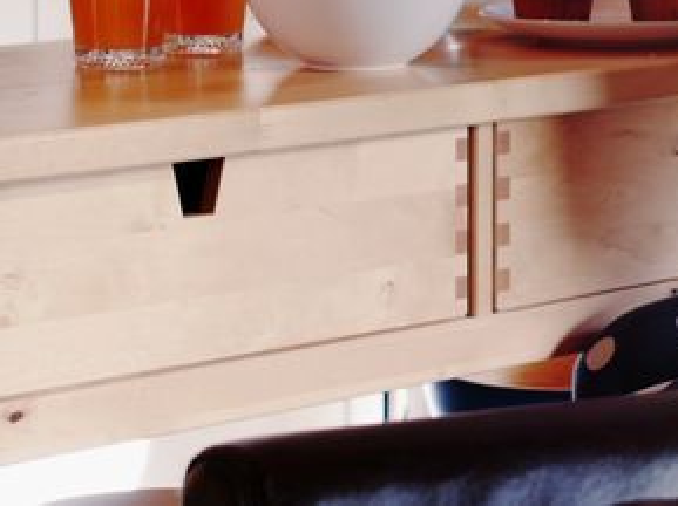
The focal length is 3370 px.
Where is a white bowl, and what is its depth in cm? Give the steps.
Pixel: (355, 8)
Edges: (252, 8), (463, 3)
Size in the image = sqrt((463 - 252)^2 + (8 - 3)^2) = 211 px
Actual size ≈ 14.7 cm
Distance = focal length * actual size / size in the image = 3370 * 14.7 / 211 = 234.8 cm
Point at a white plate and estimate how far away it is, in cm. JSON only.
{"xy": [620, 24], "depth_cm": 246.5}
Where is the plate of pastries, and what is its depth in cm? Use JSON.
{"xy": [613, 17], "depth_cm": 258.9}
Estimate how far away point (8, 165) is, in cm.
213.3
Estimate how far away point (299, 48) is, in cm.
236.8
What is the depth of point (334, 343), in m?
2.318
